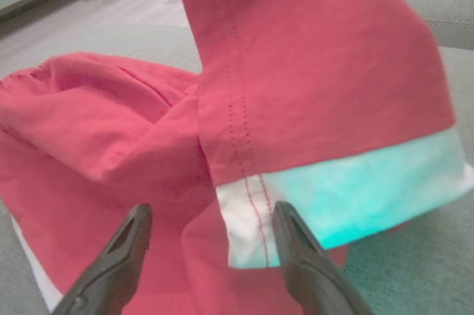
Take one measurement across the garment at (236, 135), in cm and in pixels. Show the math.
Physical span: about 18.6 cm
Endpoints: (52, 281), (405, 4)
Span in pixels = sqrt((405 - 52)^2 + (281 - 4)^2) = 449 px
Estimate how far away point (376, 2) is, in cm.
8.9
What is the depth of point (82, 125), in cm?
14.0
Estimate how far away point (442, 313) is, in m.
0.119
